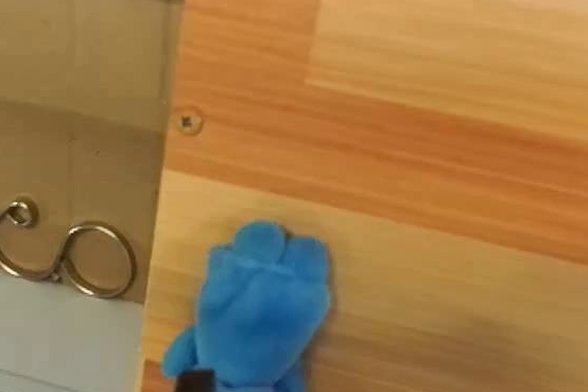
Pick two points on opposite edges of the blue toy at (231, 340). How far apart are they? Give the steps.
Real span ≈ 3.9 cm
Endpoints: (191, 323), (305, 373)
Span in pixels = √((305 - 191)² + (373 - 323)²) = 124 px
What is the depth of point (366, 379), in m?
0.241
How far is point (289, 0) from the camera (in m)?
0.210
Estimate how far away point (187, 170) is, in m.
0.230
